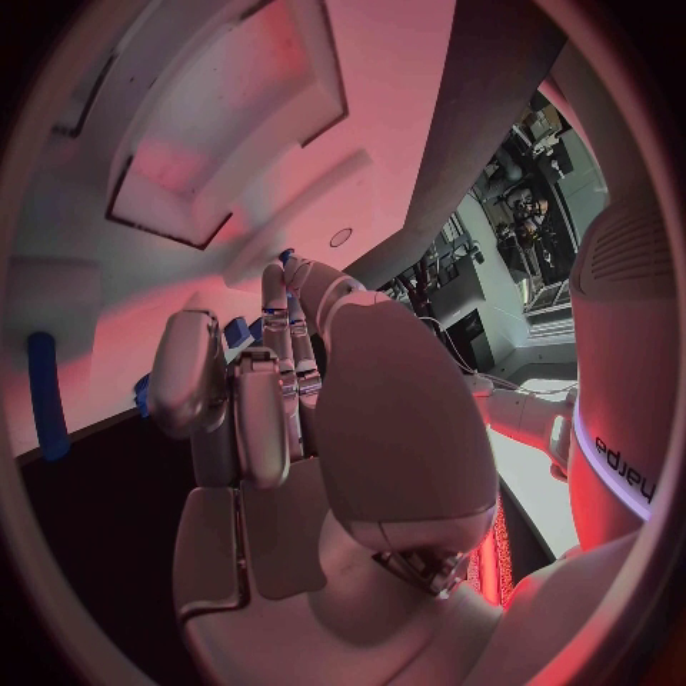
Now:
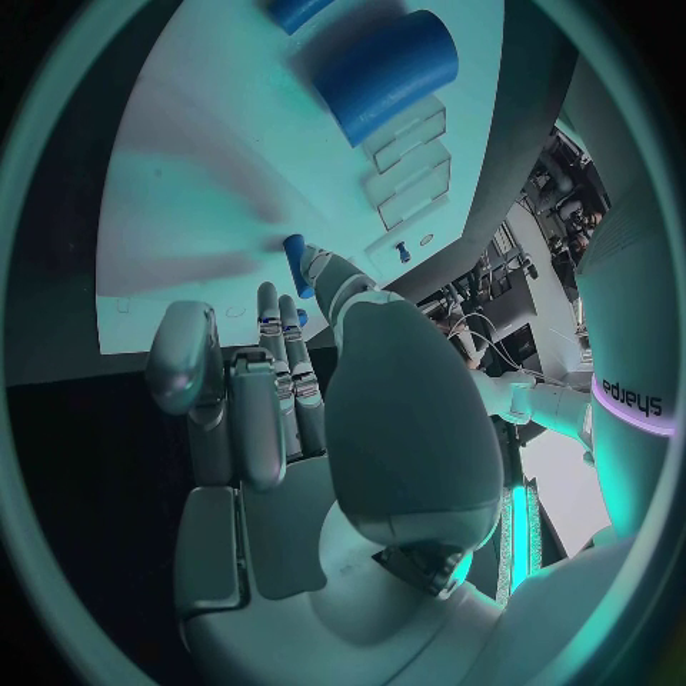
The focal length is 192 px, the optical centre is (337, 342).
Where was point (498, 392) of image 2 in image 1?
hidden
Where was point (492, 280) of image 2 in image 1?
[439, 269]
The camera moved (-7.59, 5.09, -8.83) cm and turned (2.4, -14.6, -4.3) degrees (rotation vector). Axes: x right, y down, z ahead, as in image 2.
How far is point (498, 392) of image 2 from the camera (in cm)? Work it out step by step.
In image 1: hidden, so can't triangulate
Estimated depth ≈ 35.8 cm
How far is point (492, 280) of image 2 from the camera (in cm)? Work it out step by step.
In image 1: (439, 269)
Lens distortion: too large to triangulate
Estimated depth ≈ 116.9 cm
